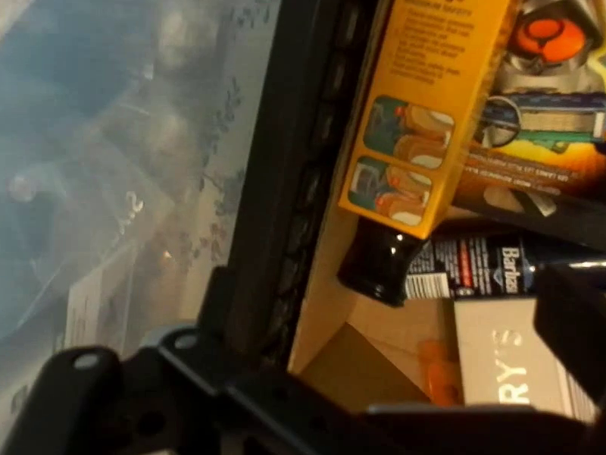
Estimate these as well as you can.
**distance the dark container @ 466,265 and the surface at 268,217
Use a full sentence.**
The 3D distance between the dark container @ 466,265 and the surface at 268,217 comes to 11.7 cm.

**Quick one: depth of the dark container @ 466,265? Use a full sentence.**
The range from the camera to the dark container @ 466,265 is 28.2 cm.

**What distance is the razor pack @ 548,87 from the camera at? Use a full sentence.**
Relative to the camera, the razor pack @ 548,87 sits at a depth of 24.2 cm.

**Which is the more faraway one, the surface at 482,216 or the surface at 16,258? Use a full sentence.**
Between the surface at 482,216 and the surface at 16,258, the more distant from the lens is the surface at 16,258.

**Depth-wise, which is further back, the surface at 268,217 or the surface at 117,103? Use a full sentence.**
Between the surface at 268,217 and the surface at 117,103, the one lying at greater depth is the surface at 117,103.

